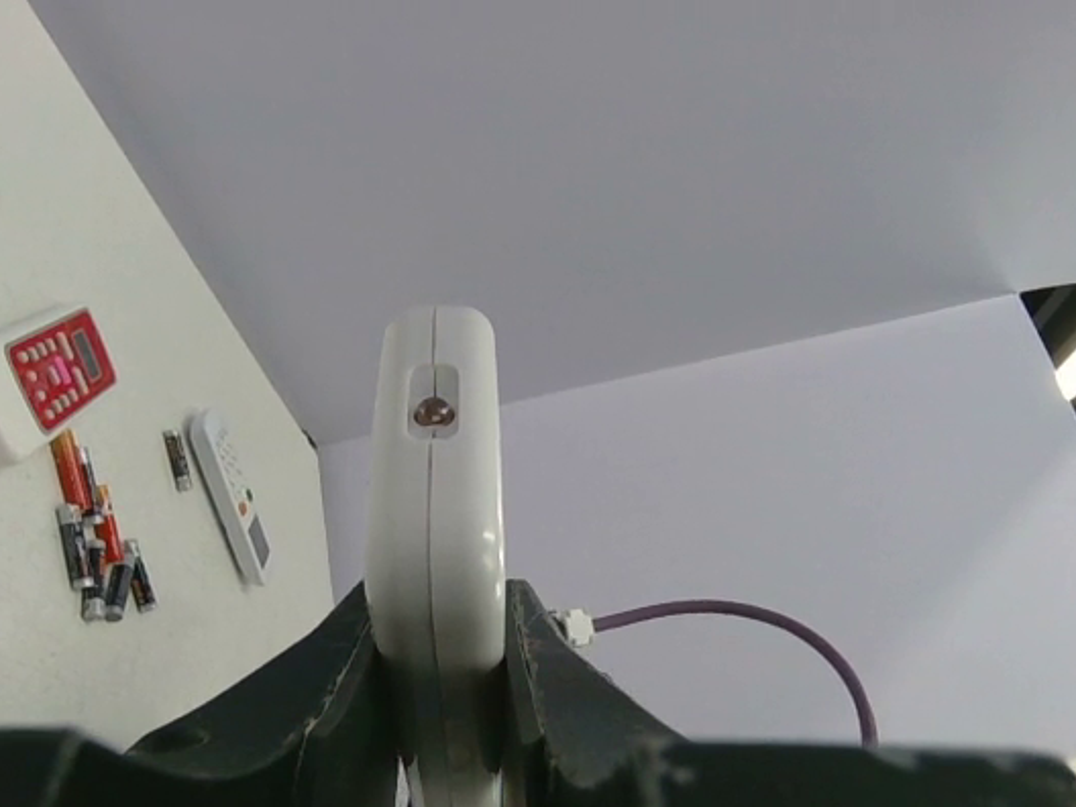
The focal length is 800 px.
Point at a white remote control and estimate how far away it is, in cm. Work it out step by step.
Location: (208, 437)
Edge pixels: (199, 415), (264, 579)
Apparent size = √((264 - 199)² + (579 - 415)²) = 176 px
Actual size ≈ 13.9 cm
Depth = focal length · actual size / apparent size = 800 · 13.9 / 176 = 63.2 cm
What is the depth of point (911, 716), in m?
0.812
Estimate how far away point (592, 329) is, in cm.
90.5
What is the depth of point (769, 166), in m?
0.734
